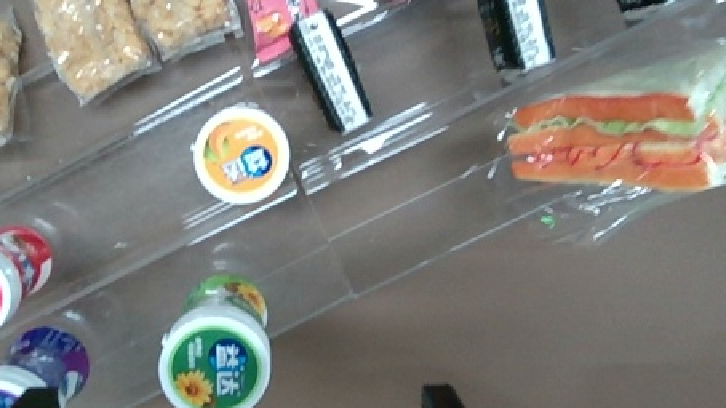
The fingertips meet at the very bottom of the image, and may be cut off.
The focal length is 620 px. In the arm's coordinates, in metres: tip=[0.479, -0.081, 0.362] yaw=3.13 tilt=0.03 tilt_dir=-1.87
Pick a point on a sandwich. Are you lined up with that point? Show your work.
Sandwich: pixel (670, 124)
Where the gripper would land: (272, 199)
Gap right in the image ≈ 0.187 m
Gap up in the image ≈ 0.063 m
Image right, in the arm's axes = (cos(yaw), sin(yaw)) = (cos(3.13), sin(3.13)) = (-1.000, 0.012)
Image up, in the arm's axes = (-sin(yaw), cos(yaw)) = (-0.012, -1.000)
Move = gap right * image right + gap up * image up = 0.187 * (-1.000, 0.012) + 0.063 * (-0.012, -1.000) = (-0.188, -0.061) m
Target = tip + move = (0.479, -0.081) + (-0.188, -0.061) = (0.291, -0.142) m
Length of the move = sqrt((-0.188)^2 + (-0.061)^2) = 0.198 m
Lined up (within 0.02 m)? 0.198 >= 0.02, so no
